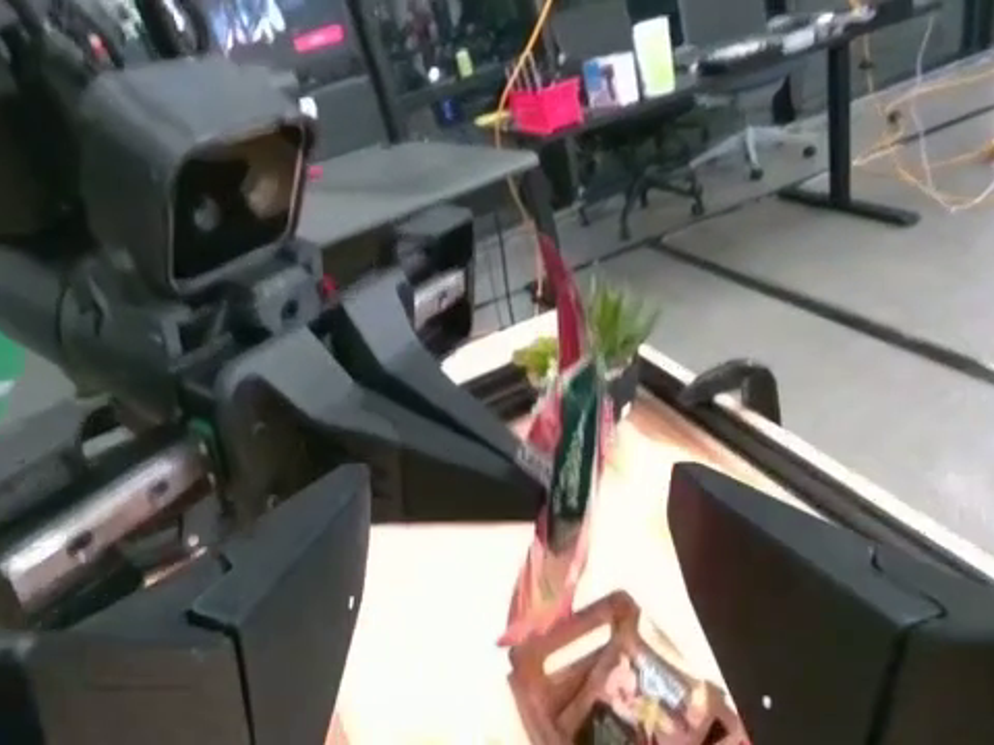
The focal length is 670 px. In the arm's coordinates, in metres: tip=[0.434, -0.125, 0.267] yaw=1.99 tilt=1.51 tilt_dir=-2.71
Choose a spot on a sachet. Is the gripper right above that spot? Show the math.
Sachet: at (564, 448)
Going straight down, the gripper lands at: (548, 535)
Error right in the image ≈ 0.006 m
Error up in the image ≈ 0.005 m
Image right, in the arm's axes = (cos(yaw), sin(yaw)) = (cos(1.99), sin(1.99)) = (-0.407, 0.913)
Image up, in the arm's axes = (-sin(yaw), cos(yaw)) = (-0.913, -0.407)
Move = error right × image right + error up × image up = 0.006 × (-0.407, 0.913) + 0.005 × (-0.913, -0.407) = (-0.007, 0.003) m
Goal = tip + move = (0.434, -0.125) + (-0.007, 0.003) = (0.427, -0.122) m
Length of the move = √((-0.007)² + 0.003²) = 0.008 m
Lined up (within 0.02 m)? 0.008 < 0.02, so yes
